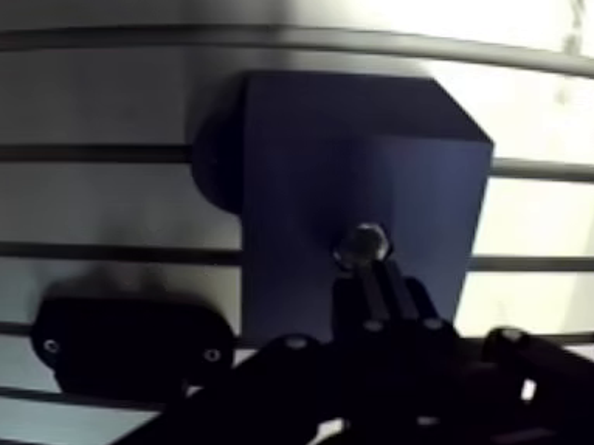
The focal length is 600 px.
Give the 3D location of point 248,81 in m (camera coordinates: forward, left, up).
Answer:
(0.211, 0.017, 0.051)

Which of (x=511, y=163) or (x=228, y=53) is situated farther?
(x=511, y=163)

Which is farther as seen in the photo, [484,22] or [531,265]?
[531,265]

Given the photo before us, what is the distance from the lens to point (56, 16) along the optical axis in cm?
20.9

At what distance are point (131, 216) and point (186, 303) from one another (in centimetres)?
5.3

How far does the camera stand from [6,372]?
0.981ft

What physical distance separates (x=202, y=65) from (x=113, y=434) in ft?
0.737

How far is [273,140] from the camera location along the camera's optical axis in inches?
6.55

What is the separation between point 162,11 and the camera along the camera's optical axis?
211mm

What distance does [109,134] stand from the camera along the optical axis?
0.235m

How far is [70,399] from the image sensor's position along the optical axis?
12.33 inches

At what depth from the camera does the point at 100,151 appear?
0.804 feet

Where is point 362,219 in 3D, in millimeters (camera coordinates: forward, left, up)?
(180, -20, 1)

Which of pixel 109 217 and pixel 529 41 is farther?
pixel 109 217

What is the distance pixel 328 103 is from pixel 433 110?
3.5cm

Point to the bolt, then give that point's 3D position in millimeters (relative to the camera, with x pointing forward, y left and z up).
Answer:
[363, 244], at (183, -21, -7)

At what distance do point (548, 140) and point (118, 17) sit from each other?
18.6 centimetres

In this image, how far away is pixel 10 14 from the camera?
0.676 feet
